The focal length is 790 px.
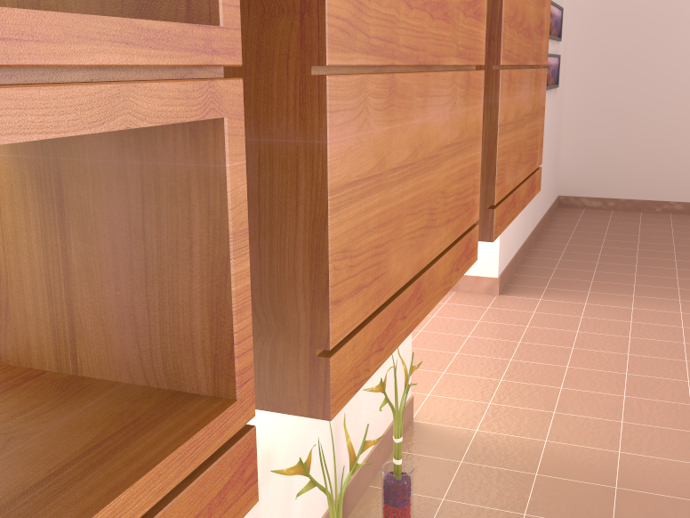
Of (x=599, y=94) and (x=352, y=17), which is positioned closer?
(x=352, y=17)

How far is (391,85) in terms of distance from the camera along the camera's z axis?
43.8 inches

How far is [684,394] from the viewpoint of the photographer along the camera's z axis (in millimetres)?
3011

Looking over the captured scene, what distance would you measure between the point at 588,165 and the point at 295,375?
6.37 metres

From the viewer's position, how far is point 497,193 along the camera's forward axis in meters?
1.98

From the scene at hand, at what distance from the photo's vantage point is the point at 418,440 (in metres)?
2.67

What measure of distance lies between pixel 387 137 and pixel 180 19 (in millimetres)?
476

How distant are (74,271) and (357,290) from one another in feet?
1.26

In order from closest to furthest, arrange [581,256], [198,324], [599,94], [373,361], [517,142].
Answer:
[198,324], [373,361], [517,142], [581,256], [599,94]

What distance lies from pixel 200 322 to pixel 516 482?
6.15 ft

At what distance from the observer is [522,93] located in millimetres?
2230

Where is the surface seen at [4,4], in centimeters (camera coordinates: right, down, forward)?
(-32, -24, 74)

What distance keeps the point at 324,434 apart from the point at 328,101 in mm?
1279

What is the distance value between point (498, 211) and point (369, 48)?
107 centimetres

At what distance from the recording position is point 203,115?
25.8 inches

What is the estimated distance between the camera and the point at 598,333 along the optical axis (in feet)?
12.2

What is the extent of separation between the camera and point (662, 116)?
659cm

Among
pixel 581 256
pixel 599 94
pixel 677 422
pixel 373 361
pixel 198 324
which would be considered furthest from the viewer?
pixel 599 94

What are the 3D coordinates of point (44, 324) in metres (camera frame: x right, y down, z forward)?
(-0.31, 0.07, 0.82)

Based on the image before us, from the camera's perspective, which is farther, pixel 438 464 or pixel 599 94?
pixel 599 94

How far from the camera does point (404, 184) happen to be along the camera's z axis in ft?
3.97

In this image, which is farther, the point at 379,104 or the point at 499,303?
the point at 499,303

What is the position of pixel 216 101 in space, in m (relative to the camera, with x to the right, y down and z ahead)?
(-0.11, -0.13, 0.67)
